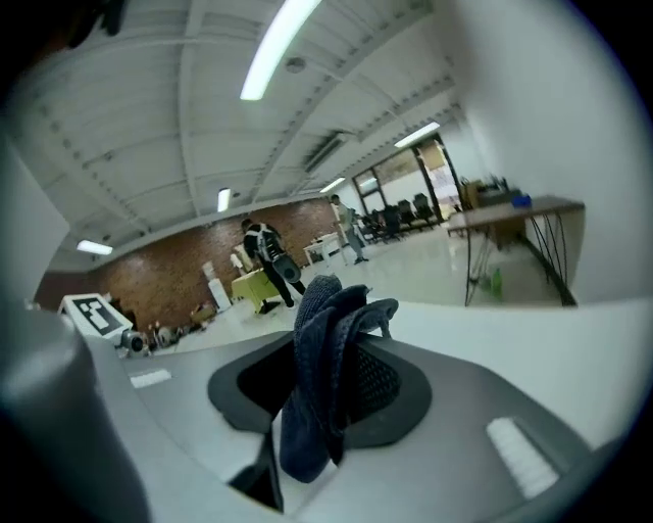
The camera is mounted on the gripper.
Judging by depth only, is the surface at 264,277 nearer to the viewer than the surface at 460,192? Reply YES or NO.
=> YES
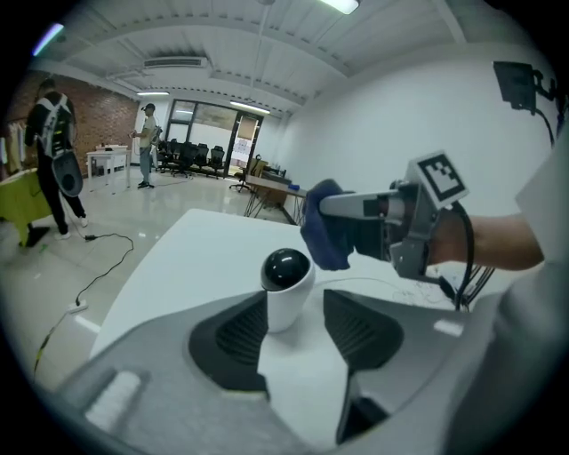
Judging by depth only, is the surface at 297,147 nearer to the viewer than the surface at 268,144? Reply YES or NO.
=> YES
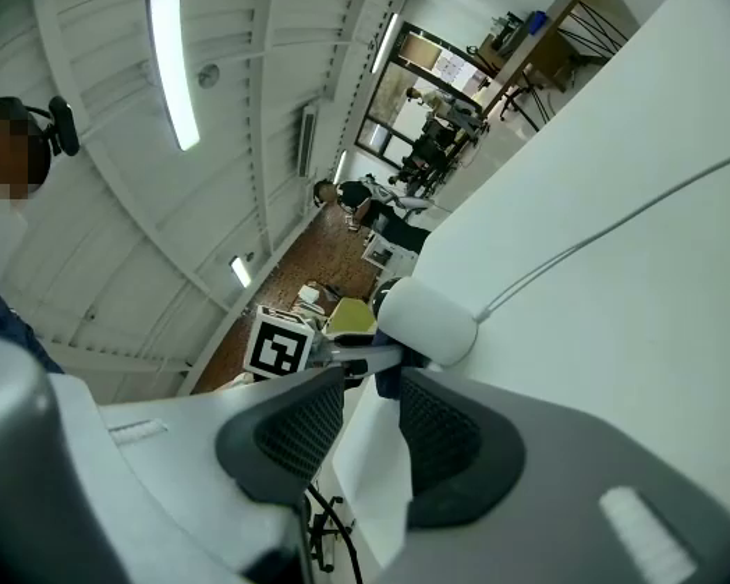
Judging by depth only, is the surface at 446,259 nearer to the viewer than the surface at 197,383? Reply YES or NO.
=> YES
